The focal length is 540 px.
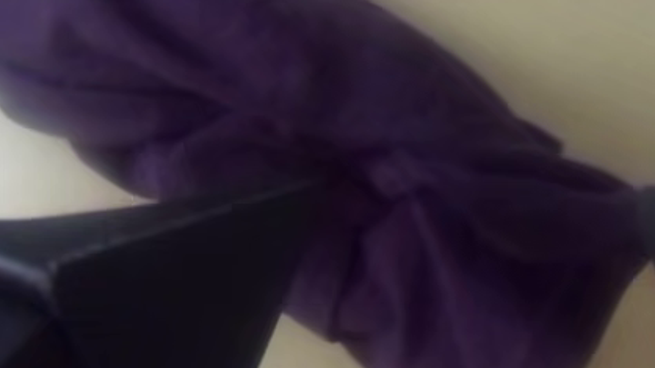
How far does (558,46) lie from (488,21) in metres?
0.036

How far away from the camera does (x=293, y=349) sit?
20.3cm

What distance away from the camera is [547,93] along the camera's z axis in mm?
223

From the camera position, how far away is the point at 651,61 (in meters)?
0.222

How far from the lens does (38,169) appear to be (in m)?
0.230

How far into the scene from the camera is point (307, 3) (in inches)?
7.57

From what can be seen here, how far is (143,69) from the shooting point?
0.176 m

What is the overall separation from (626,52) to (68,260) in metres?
0.251

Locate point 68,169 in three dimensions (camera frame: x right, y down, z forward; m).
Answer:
(-0.121, 0.000, 0.229)

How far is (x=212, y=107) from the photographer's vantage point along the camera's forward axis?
0.182 meters

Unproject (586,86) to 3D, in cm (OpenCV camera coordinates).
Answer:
(11.8, -4.2, 22.2)

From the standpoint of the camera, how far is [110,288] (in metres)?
0.062

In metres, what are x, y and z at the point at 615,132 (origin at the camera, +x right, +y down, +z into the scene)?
(0.128, -0.020, 0.216)

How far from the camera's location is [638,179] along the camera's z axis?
0.688 ft
